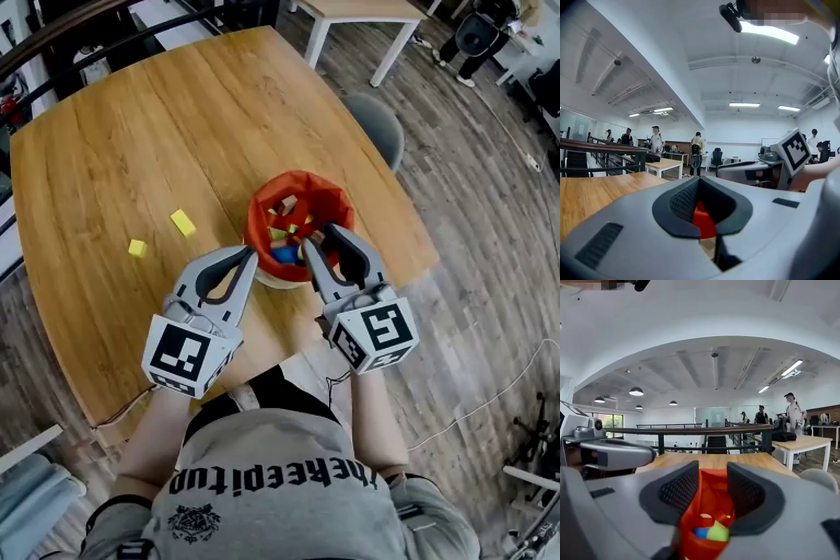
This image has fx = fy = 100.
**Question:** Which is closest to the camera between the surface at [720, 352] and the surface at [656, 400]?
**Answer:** It's the surface at [720, 352].

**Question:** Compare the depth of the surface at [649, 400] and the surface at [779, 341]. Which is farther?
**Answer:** The surface at [649, 400] is the more distant one.

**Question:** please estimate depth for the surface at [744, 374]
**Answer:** I'd say 3.96 m.

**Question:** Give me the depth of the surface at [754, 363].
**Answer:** 3.21 m from the camera.

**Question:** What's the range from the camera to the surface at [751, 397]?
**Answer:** Looks like 5.03 m.

